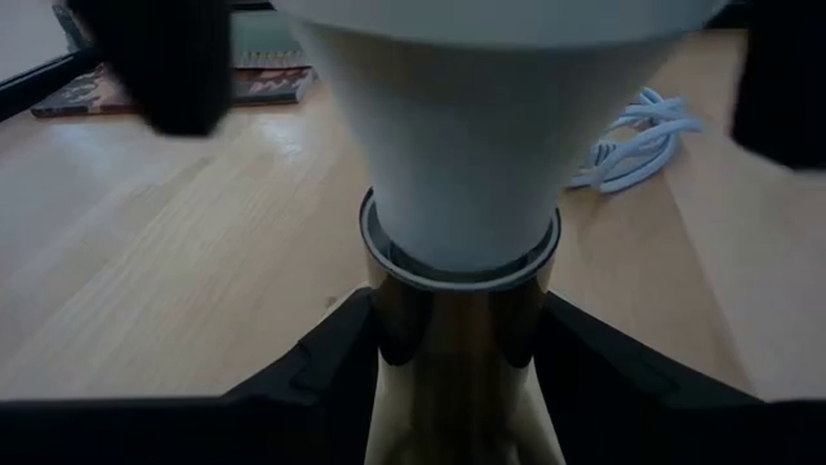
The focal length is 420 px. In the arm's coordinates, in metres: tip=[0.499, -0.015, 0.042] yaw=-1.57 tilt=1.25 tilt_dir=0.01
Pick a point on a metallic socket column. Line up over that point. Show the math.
Metallic socket column: at (457, 320)
Spot straight below the gripper: (452, 401)
Gap right in the image ≈ -0.002 m
Gap up in the image ≈ -0.024 m, after correcting for the viewing angle (in raw pixels, the point is above the landing spot)
Image right, in the arm's axes = (cos(yaw), sin(yaw)) = (cos(-1.57), sin(-1.57)) = (0.001, -1.000)
Image up, in the arm's axes = (-sin(yaw), cos(yaw)) = (1.000, 0.001)
Move = gap right * image right + gap up * image up = -0.002 * (0.001, -1.000) + (-0.024) * (1.000, 0.001) = (-0.024, 0.002) m
Goal = tip + move = (0.499, -0.015) + (-0.024, 0.002) = (0.475, -0.013) m
Length of the move = sqrt((-0.024)^2 + 0.002^2) = 0.024 m
Lined up already (within 0.02 m)? 0.024 >= 0.02, so no
